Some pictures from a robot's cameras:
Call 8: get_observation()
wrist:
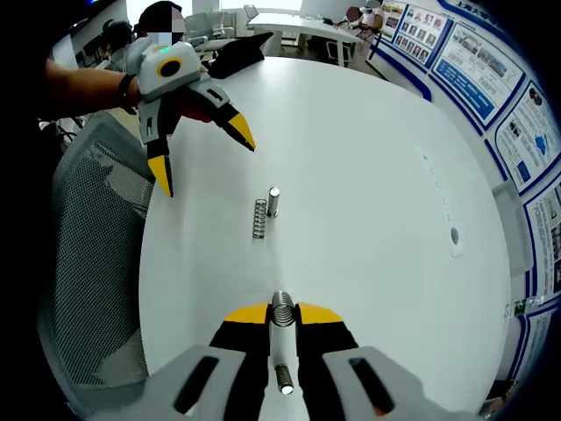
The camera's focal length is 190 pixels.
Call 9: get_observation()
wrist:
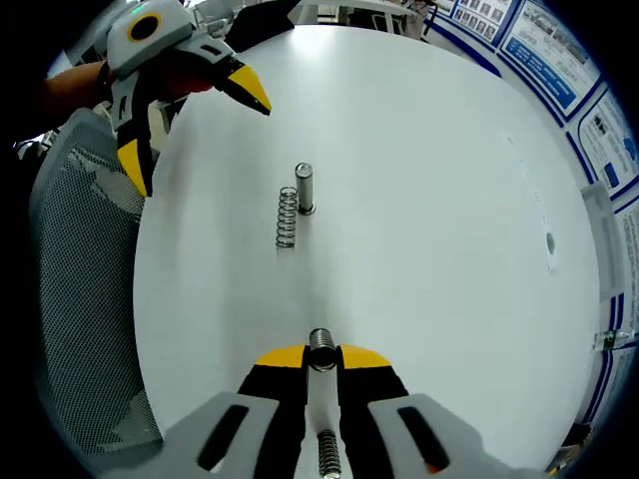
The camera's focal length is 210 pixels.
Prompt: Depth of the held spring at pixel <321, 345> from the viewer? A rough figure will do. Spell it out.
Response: twelve centimetres

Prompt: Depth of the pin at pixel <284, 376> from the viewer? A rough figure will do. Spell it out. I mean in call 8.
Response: fifteen centimetres

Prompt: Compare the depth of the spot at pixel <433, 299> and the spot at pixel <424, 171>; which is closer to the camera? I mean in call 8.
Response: the spot at pixel <433, 299>

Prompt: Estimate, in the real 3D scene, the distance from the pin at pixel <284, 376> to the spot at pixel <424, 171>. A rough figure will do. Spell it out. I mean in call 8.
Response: forty-eight centimetres

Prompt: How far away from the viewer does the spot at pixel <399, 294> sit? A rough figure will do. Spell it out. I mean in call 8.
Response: twenty-two centimetres

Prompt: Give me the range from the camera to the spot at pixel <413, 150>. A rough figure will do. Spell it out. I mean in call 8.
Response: thirty-six centimetres

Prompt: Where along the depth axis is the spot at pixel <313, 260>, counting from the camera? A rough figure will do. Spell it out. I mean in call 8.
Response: twenty-three centimetres

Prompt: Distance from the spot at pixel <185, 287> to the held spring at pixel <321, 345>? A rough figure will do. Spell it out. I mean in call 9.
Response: thirteen centimetres

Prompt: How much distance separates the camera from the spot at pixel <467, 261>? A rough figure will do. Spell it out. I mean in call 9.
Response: eighteen centimetres

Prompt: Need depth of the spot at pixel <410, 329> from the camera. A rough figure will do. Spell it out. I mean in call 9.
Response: sixteen centimetres

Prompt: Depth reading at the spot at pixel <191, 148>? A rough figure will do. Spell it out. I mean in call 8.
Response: twenty-eight centimetres

